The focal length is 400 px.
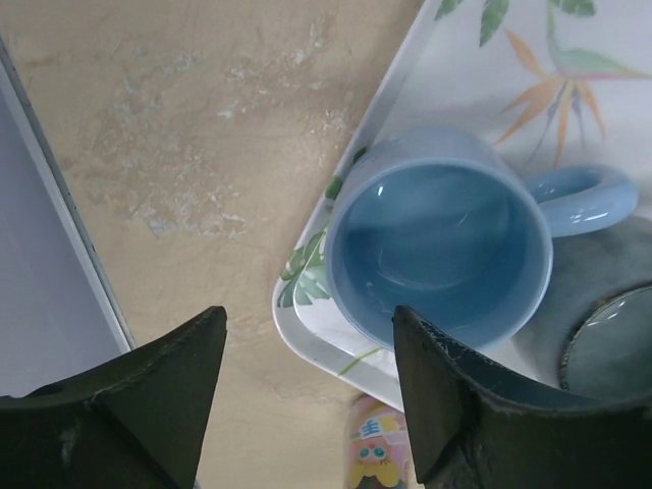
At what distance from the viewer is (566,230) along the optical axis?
0.157 metres

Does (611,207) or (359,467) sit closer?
(611,207)

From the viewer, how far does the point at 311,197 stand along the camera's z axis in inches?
10.02

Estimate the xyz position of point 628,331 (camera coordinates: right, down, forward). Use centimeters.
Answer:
(11.6, 3.3, 15.3)

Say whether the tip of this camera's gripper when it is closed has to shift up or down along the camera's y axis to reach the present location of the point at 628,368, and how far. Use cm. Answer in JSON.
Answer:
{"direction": "down", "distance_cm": 2.4}

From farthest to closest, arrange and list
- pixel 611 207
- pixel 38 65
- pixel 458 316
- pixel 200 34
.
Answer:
pixel 38 65
pixel 200 34
pixel 458 316
pixel 611 207

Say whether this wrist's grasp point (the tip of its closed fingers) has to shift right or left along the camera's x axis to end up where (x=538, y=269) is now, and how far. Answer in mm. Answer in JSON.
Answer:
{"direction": "right", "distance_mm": 91}

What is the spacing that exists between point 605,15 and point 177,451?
0.259m

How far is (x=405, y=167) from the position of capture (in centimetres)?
15.0

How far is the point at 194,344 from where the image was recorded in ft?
0.360

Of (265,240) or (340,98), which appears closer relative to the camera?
(340,98)

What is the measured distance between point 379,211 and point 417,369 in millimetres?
140

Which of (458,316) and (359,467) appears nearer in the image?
(458,316)

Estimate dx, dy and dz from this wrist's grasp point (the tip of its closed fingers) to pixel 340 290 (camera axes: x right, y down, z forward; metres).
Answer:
(0.012, -0.006, 0.028)

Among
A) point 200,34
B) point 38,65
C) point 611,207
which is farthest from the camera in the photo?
point 38,65

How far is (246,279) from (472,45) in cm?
20.2

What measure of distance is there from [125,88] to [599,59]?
271mm

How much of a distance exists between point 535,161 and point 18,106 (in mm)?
346

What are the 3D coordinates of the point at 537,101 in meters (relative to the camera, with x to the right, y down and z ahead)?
(0.111, -0.079, 0.211)

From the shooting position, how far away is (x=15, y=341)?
0.280 meters

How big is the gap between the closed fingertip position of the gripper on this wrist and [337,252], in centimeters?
4.0

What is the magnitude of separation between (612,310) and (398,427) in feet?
0.539

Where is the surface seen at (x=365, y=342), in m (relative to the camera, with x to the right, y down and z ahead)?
(0.024, 0.067, 0.282)

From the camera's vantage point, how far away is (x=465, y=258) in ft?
0.786

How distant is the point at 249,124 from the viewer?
0.244 metres

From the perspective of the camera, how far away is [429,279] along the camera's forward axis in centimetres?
24.6

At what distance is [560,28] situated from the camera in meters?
0.198
